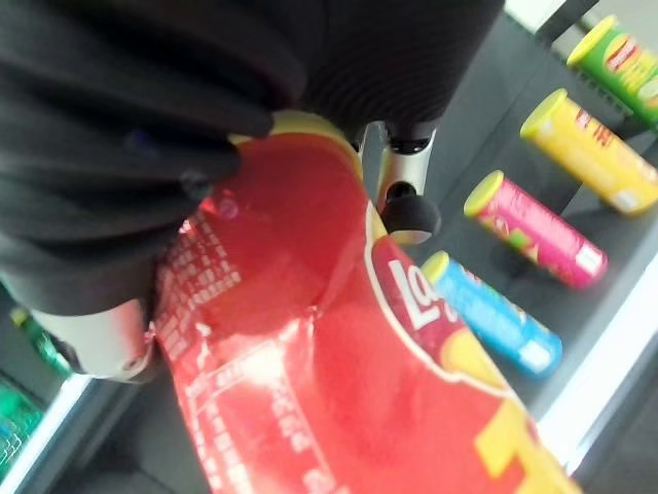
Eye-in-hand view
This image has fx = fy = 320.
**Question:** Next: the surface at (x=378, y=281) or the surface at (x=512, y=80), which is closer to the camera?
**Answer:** The surface at (x=378, y=281) sits closer.

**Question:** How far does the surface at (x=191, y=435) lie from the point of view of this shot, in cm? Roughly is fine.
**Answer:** The camera is 7 centimeters from the surface at (x=191, y=435).

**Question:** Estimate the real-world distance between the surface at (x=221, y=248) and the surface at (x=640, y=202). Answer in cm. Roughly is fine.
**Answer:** 50 centimeters or so.

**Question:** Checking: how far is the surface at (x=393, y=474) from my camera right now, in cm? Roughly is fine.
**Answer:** The camera is 6 centimeters from the surface at (x=393, y=474).

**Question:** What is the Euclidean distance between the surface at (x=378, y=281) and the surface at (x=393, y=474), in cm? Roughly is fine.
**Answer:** Somewhere around 4 centimeters.

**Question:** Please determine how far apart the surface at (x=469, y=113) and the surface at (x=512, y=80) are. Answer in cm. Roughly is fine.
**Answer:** Looks like 10 centimeters.

